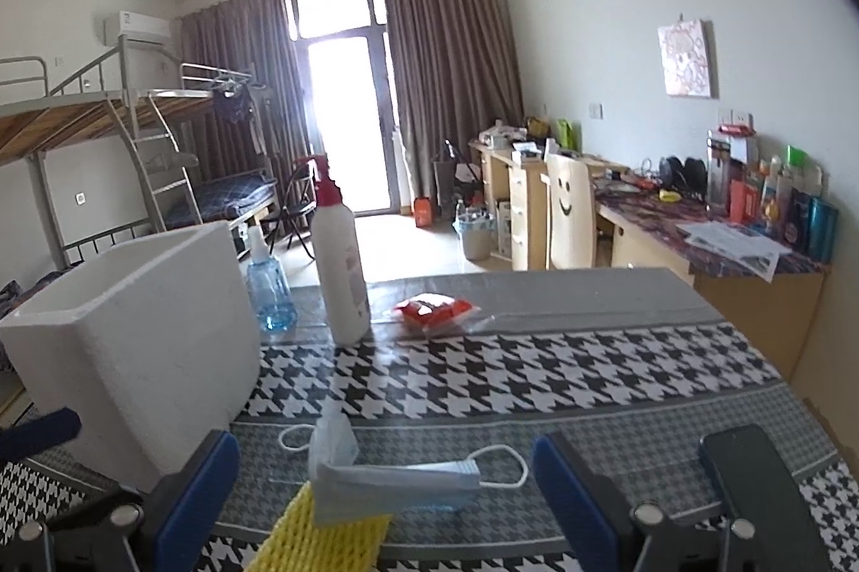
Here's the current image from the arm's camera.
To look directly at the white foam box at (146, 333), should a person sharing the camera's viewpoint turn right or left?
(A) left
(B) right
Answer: (A) left
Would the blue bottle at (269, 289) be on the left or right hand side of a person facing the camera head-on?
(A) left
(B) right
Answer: (B) right
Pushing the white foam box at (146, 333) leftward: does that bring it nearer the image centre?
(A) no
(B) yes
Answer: (A) no
